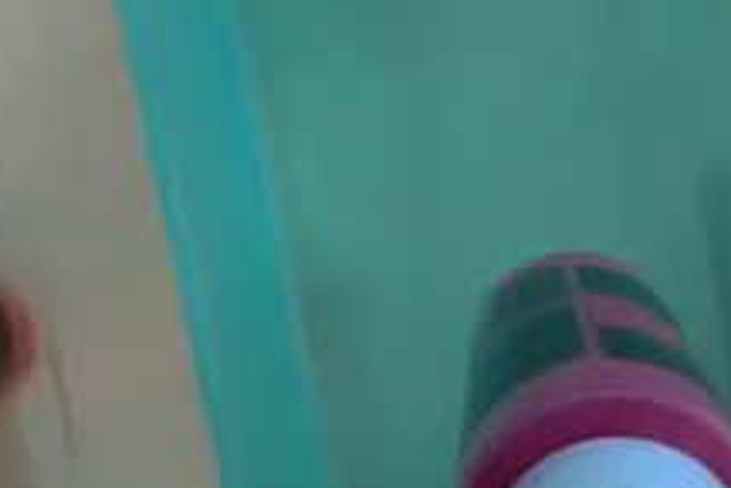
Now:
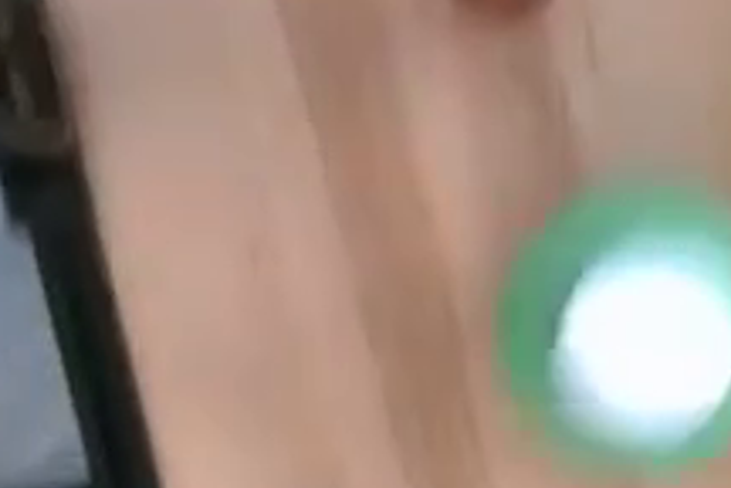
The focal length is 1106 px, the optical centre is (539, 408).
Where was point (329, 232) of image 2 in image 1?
out of view
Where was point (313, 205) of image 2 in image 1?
out of view
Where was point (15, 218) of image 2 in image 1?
out of view
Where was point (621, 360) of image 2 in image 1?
out of view
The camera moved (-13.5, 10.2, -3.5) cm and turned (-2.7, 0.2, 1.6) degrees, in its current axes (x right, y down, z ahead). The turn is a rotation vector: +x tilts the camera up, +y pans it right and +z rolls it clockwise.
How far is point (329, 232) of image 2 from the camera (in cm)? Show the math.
In image 1: out of view, so can't triangulate
Depth by eye: about 31.9 cm
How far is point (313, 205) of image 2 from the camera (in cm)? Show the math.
In image 1: out of view, so can't triangulate
Depth by eye: about 31.9 cm
